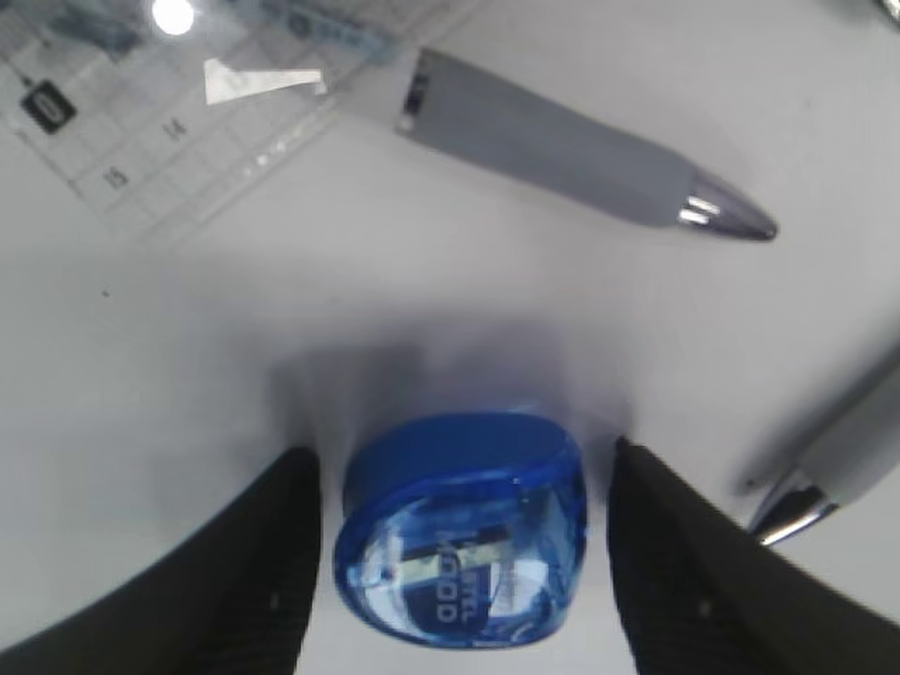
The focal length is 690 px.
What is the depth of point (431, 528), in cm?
10.1
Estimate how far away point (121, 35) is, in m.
0.086
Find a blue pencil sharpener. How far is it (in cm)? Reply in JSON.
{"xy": [460, 547], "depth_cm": 10.1}
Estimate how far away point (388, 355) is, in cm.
11.0
